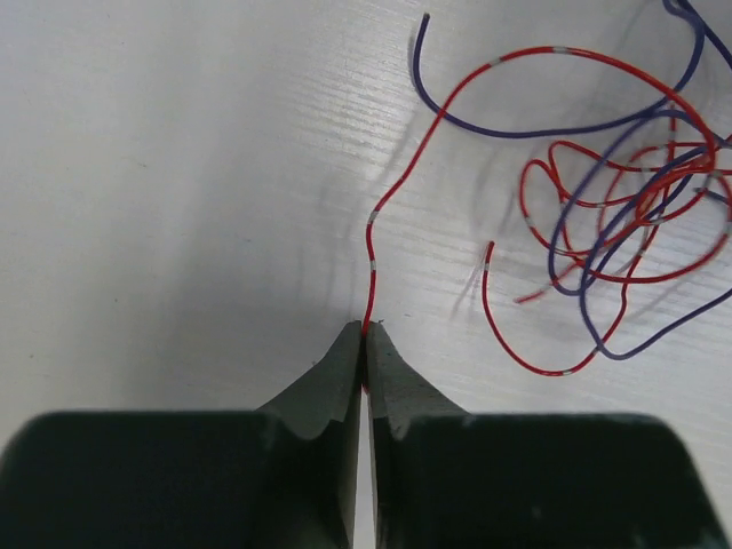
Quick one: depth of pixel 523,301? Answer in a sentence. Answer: Pixel 523,301 sits about 15.4 cm away.
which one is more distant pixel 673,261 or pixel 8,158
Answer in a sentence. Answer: The more distant is pixel 673,261.
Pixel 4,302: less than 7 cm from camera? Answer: No.
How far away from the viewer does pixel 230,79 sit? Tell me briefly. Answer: 12.8 cm, roughly.
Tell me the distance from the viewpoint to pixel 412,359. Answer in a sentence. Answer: I'd say 15.3 cm.
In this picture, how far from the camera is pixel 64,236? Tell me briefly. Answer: Looks like 13.2 cm.
